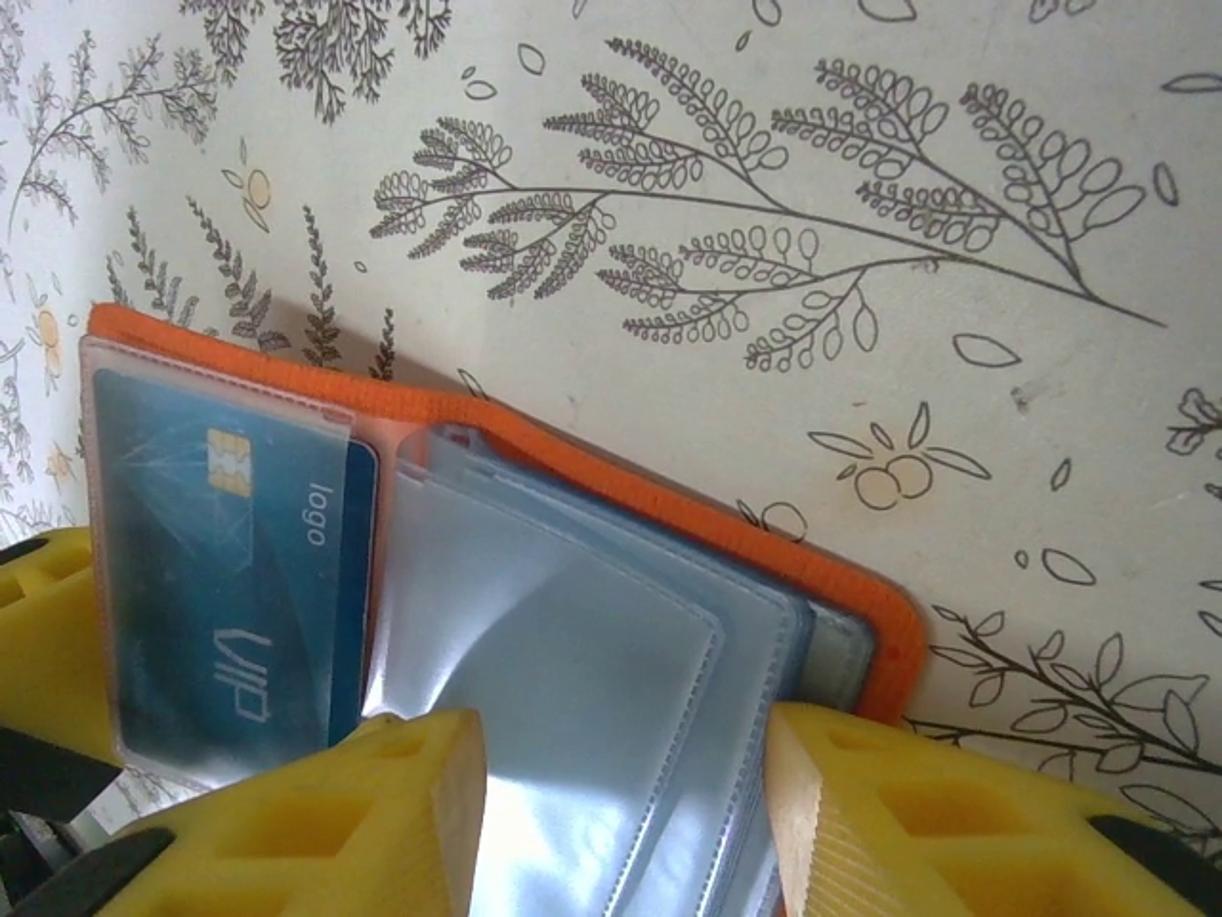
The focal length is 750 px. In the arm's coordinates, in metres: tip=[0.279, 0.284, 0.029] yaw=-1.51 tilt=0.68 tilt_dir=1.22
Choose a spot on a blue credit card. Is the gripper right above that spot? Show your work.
Blue credit card: pixel (235, 507)
Spot straight below the gripper: (659, 716)
Gap right in the image ≈ -0.074 m
Gap up in the image ≈ 0.023 m
Image right, in the arm's axes = (cos(yaw), sin(yaw)) = (cos(-1.51), sin(-1.51)) = (0.061, -0.998)
Image up, in the arm's axes = (-sin(yaw), cos(yaw)) = (0.998, 0.061)
Move = gap right × image right + gap up × image up = -0.074 × (0.061, -0.998) + 0.023 × (0.998, 0.061) = (0.018, 0.075) m
Goal = tip + move = (0.279, 0.284) + (0.018, 0.075) = (0.297, 0.359) m
Length of the move = √(0.018² + 0.075²) = 0.077 m
Lined up (within 0.02 m)? 0.077 ≥ 0.02, so no
